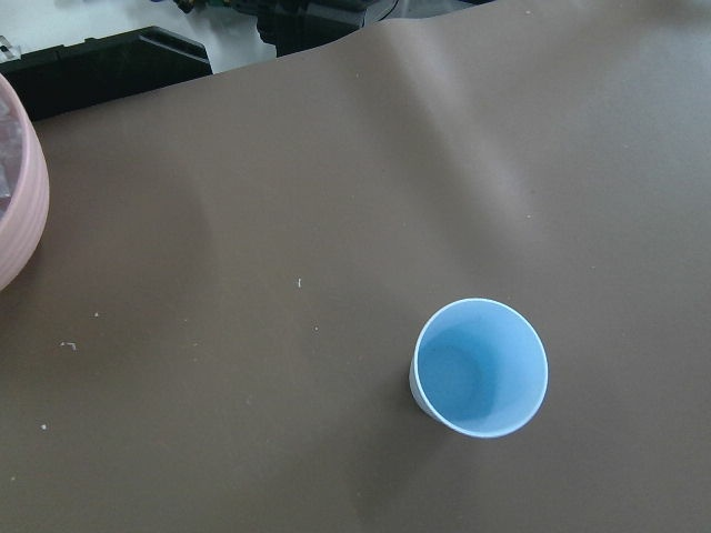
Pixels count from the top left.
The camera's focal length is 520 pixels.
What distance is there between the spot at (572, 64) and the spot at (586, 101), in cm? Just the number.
3.9
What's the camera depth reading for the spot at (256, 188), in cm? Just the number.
40.8
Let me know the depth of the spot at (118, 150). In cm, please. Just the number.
41.2
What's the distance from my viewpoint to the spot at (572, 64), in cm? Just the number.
46.5
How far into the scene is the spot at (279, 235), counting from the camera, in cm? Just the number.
39.6
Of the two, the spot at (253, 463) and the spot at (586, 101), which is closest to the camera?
spot at (253, 463)
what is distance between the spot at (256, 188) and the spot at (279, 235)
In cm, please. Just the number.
4.5
